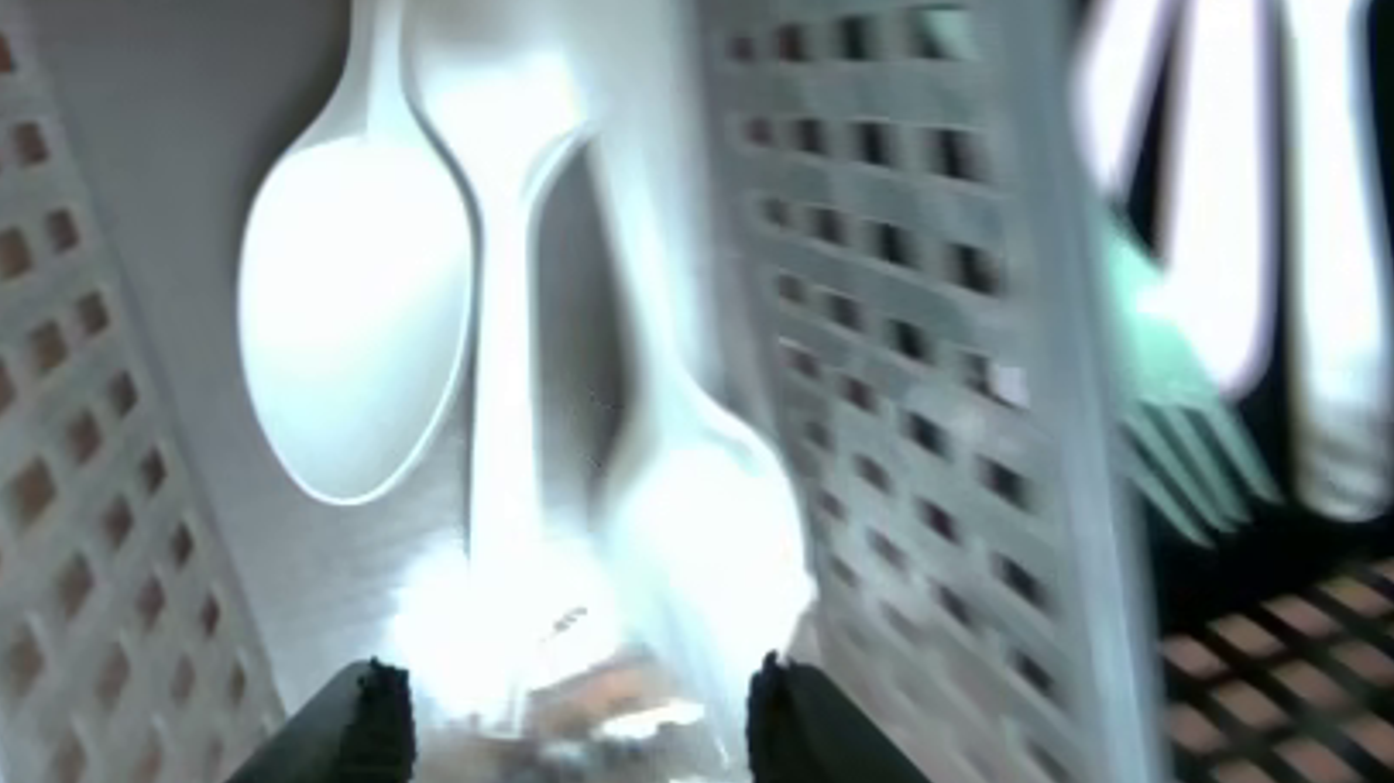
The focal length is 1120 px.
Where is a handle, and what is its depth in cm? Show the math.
Position in the image: (1351, 365)
Edges: (1344, 4), (1348, 519)
Size in the image = √((1348 - 1344)² + (519 - 4)²) = 515 px
Actual size ≈ 10.0 cm
Distance from the camera = focal length · actual size / size in the image = 1120 · 10.0 / 515 = 21.7 cm
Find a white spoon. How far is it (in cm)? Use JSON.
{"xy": [496, 66], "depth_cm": 17.7}
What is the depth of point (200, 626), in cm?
17.6
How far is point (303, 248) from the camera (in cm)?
17.6
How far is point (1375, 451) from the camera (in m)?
0.218
